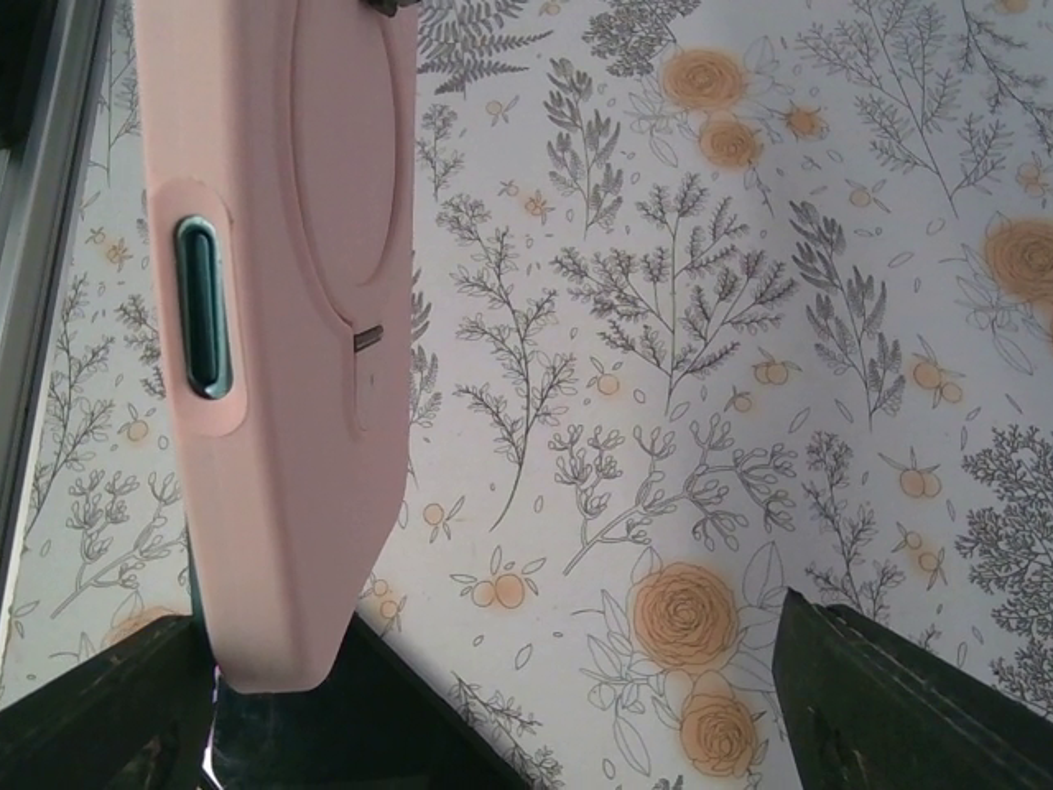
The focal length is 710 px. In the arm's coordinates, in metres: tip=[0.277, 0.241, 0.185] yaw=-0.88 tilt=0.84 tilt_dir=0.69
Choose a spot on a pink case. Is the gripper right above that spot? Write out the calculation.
Pink case: at (275, 78)
Spot straight below the gripper: (517, 683)
Offset right in the picture ≈ -0.024 m
Offset up in the picture ≈ 0.055 m
Picture right, in the arm's axes = (cos(yaw), sin(yaw)) = (cos(-0.88), sin(-0.88)) = (0.637, -0.771)
Picture up, in the arm's axes = (-sin(yaw), cos(yaw)) = (0.771, 0.637)
Move = offset right * picture right + offset up * picture up = -0.024 * (0.637, -0.771) + 0.055 * (0.771, 0.637) = (0.027, 0.054) m
Target = tip + move = (0.277, 0.241) + (0.027, 0.054) = (0.304, 0.295) m
Distance to move = sqrt(0.027^2 + 0.054^2) = 0.060 m
Lined up (within 0.02 m)? 0.060 >= 0.02, so no
